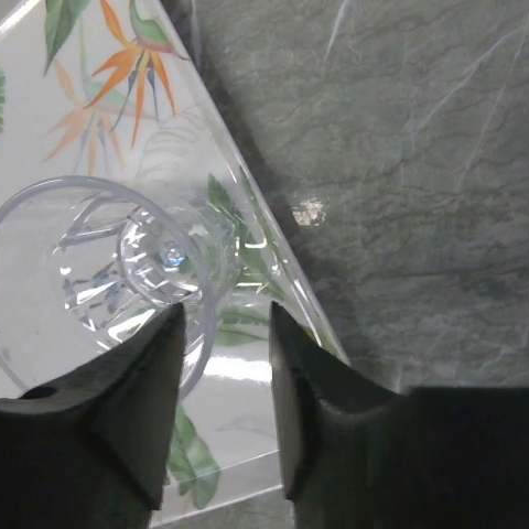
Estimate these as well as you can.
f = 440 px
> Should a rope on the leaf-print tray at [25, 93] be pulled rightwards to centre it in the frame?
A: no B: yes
B
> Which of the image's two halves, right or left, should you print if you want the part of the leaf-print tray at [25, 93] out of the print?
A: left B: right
B
